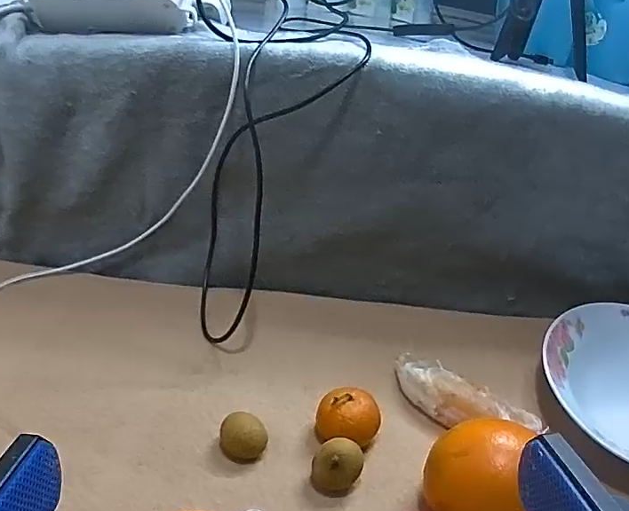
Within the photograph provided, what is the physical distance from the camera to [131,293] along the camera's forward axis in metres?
0.405

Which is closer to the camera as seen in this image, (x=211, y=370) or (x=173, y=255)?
(x=211, y=370)

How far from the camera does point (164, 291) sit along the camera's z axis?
0.412 m

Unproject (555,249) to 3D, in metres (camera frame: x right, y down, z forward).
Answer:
(0.188, -0.006, 0.398)

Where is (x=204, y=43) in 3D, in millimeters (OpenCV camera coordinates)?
(-72, -141, 339)

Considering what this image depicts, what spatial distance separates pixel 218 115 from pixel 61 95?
11.6 centimetres

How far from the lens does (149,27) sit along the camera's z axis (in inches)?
13.92

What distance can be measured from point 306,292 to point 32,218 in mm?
230

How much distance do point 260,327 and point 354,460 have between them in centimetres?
14.3

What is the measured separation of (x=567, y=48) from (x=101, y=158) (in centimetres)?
51.8

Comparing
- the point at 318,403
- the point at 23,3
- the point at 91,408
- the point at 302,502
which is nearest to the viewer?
the point at 302,502

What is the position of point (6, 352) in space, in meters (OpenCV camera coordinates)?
(-0.209, 0.065, 0.325)

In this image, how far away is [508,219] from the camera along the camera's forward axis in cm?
38.8

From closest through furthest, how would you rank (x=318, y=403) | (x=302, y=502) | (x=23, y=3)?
(x=302, y=502), (x=318, y=403), (x=23, y=3)

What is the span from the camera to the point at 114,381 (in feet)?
1.048

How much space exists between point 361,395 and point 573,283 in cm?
22.5

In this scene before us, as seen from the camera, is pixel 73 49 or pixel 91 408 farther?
pixel 73 49

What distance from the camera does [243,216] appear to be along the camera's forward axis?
398 mm

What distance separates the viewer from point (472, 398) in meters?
0.312

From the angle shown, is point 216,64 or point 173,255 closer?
point 216,64

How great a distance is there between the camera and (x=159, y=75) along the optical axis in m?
0.343

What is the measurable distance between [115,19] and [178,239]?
17.5 cm

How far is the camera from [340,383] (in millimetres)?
344
